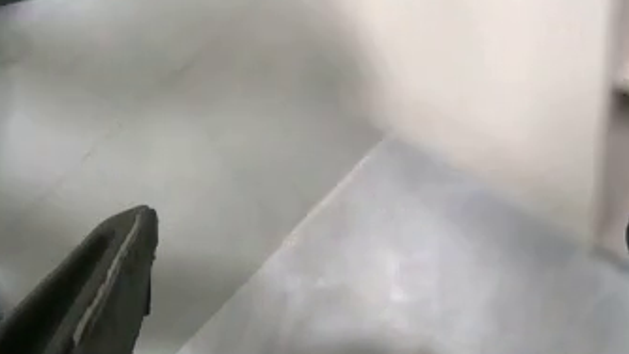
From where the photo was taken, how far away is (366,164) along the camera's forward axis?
1.05 metres

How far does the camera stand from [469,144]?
783 millimetres

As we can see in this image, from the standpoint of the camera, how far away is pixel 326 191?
3.430 ft

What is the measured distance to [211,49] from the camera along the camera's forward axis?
2.594ft

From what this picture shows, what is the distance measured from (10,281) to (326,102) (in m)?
0.50

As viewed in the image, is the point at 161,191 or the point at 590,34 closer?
the point at 590,34

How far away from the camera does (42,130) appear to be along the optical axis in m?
0.71

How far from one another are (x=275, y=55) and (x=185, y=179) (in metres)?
0.21

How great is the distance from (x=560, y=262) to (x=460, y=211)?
0.17m

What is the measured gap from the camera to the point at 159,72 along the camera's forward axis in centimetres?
76.4

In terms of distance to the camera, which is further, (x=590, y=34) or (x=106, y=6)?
(x=106, y=6)

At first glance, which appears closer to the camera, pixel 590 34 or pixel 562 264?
pixel 590 34

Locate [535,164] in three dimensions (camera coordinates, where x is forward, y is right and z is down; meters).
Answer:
(0.701, 0.257, -0.014)

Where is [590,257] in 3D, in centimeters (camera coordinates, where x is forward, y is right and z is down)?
(82.8, 38.6, 11.1)

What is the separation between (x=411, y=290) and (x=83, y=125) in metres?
0.50

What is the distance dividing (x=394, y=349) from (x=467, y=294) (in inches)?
5.23

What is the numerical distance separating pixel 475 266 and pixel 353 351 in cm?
22.1

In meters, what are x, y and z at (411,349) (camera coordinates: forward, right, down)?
(0.859, 0.140, 0.248)

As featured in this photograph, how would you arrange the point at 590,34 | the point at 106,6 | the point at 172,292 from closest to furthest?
the point at 590,34, the point at 106,6, the point at 172,292

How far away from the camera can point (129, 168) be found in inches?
31.68

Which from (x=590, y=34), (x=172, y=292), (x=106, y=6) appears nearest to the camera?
(x=590, y=34)

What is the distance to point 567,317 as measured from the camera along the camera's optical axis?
2.643 ft

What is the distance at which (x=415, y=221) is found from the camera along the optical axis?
961 mm
